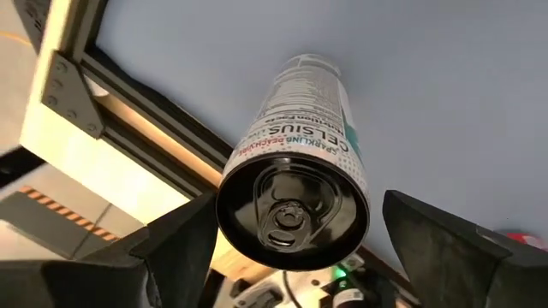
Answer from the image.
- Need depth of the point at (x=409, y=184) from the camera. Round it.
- 10 in
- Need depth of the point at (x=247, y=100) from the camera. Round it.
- 9 in
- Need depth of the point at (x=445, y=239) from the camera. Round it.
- 3 in
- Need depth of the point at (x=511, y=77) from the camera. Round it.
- 8 in
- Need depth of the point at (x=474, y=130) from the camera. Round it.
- 8 in
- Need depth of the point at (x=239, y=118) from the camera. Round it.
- 10 in
